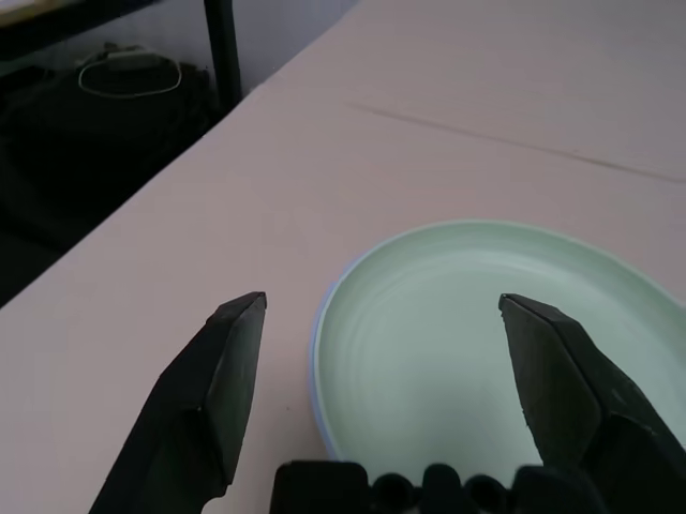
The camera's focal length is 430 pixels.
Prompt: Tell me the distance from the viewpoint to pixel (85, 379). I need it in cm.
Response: 21.5 cm

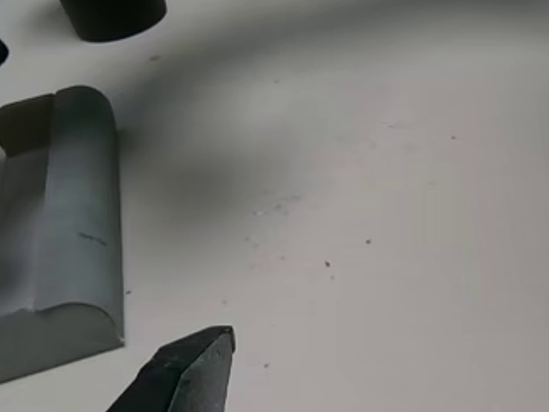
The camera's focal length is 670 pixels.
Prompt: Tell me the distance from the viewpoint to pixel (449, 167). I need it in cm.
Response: 26.5 cm

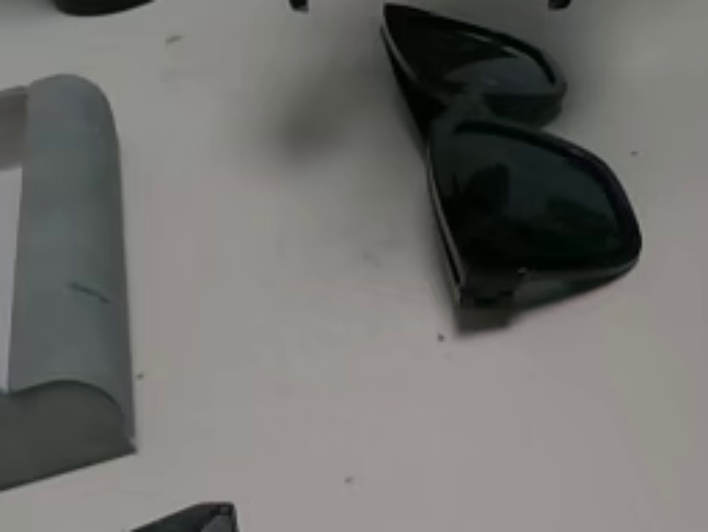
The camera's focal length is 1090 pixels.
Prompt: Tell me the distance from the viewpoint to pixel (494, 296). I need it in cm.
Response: 25.4 cm

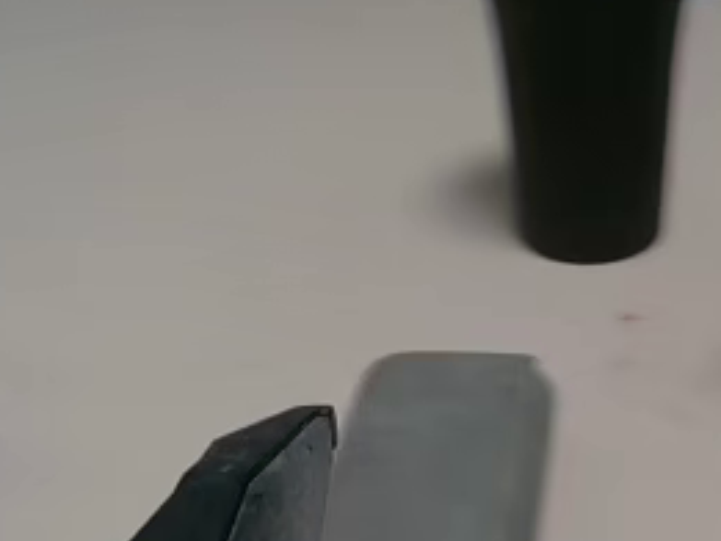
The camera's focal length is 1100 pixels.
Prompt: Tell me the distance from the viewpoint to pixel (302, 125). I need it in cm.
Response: 58.6 cm

